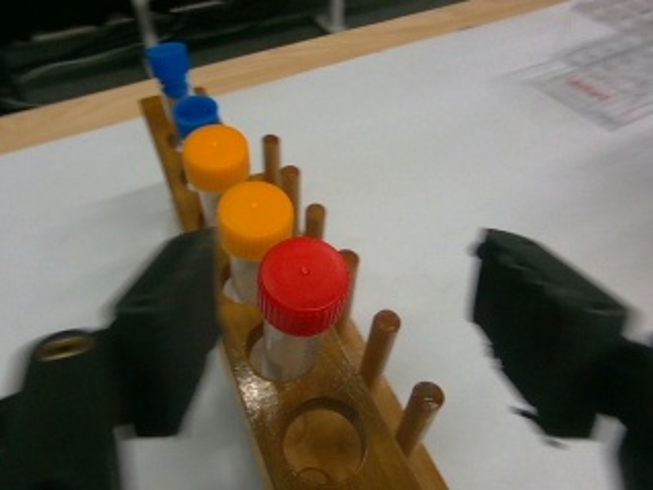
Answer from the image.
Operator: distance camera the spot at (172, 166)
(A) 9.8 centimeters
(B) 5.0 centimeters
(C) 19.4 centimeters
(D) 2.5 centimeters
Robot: C
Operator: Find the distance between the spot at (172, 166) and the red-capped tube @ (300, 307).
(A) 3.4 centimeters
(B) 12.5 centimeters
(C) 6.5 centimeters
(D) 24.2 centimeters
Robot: B
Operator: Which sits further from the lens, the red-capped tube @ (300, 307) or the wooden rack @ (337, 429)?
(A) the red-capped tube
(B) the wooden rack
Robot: B
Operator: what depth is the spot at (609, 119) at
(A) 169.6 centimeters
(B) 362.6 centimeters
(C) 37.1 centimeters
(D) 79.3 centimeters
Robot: C
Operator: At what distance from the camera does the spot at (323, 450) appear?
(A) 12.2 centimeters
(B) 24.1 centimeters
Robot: A
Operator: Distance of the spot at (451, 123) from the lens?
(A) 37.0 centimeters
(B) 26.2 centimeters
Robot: A
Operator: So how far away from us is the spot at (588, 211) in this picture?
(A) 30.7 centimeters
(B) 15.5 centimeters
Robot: A
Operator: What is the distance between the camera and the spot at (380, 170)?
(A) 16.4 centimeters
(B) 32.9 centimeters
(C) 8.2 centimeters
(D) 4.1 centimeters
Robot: B
